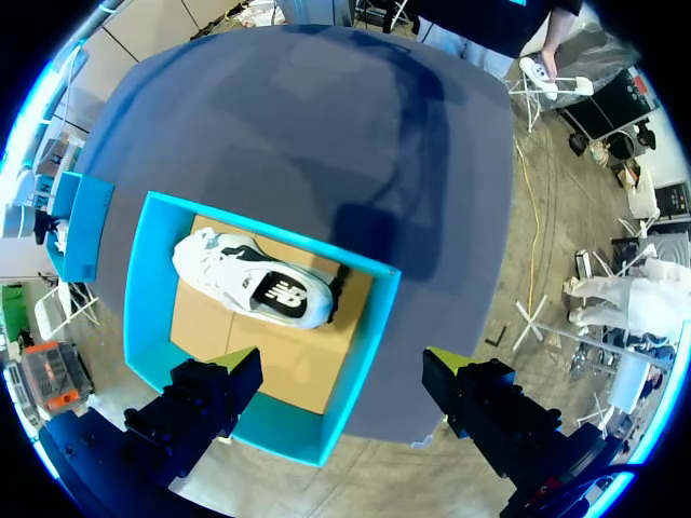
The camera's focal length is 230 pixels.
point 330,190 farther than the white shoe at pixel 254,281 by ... 4.5 in.
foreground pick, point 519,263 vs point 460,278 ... Point 460,278.
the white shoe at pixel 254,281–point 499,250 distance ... 17.0 in.
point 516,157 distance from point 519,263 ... 30.9 in.
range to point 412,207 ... 14.7 in.
